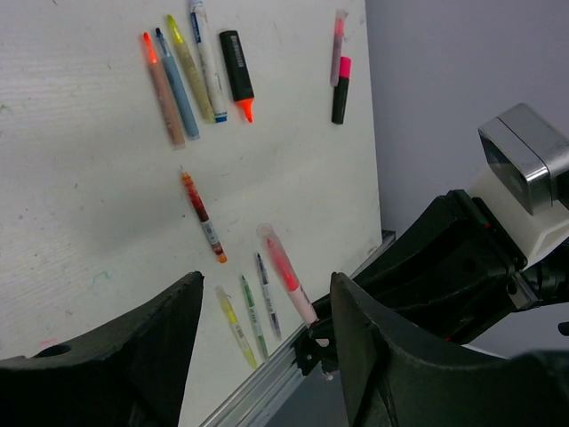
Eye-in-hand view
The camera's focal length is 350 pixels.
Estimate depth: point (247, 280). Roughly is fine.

It's roughly 18 inches from the lens.

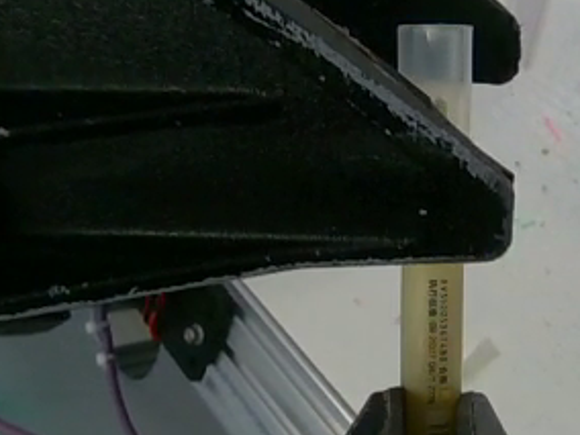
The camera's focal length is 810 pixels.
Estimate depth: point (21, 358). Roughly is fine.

It's roughly 30 inches from the lens.

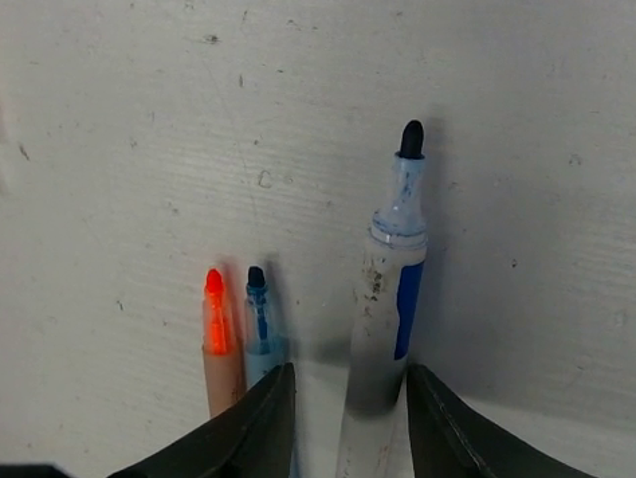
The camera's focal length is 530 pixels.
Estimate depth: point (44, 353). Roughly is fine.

It's roughly 8 inches from the lens.

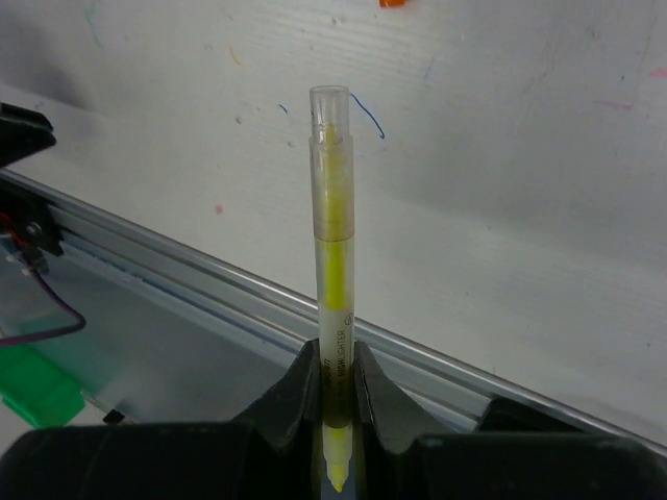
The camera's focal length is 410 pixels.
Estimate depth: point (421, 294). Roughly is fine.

It's roughly 9 inches from the lens.

